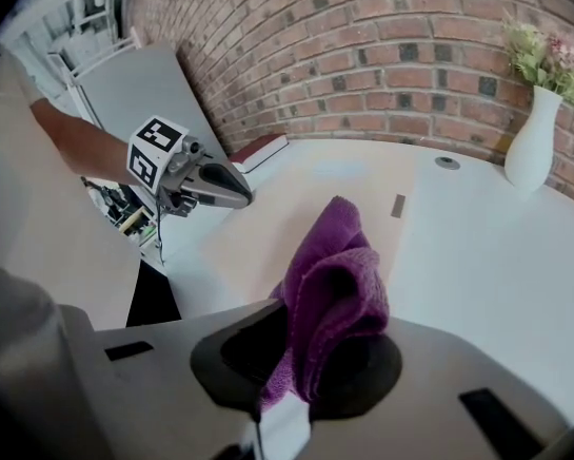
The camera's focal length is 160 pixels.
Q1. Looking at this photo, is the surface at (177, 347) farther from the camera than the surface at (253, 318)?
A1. no

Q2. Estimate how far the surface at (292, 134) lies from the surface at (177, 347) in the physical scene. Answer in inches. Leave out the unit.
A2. 27.5

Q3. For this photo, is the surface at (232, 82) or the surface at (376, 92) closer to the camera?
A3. surface at (376, 92)

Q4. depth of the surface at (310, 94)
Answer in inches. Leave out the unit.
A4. 16.2

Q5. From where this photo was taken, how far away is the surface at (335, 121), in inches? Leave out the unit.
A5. 17.1

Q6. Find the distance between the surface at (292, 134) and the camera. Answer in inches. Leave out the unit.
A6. 23.2

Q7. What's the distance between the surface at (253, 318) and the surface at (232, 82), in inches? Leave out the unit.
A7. 34.7

